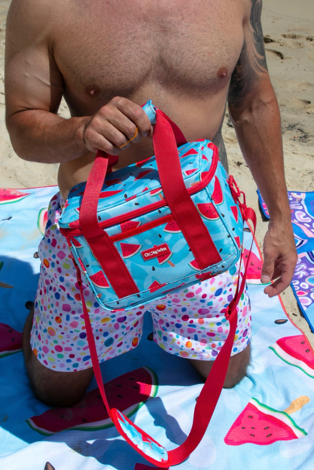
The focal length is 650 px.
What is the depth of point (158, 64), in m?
1.218
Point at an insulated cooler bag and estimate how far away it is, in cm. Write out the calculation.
Position in the image: (158, 250)
Edges: (149, 101), (161, 467)
Apparent size = sqrt((161 - 149)**2 + (467 - 101)**2) = 366 px
Actual size ~ 64.0 cm
Depth = focal length * actual size / apparent size = 650 * 64.0 / 366 = 113.7 cm
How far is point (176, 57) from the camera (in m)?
1.220
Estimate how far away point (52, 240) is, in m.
1.289
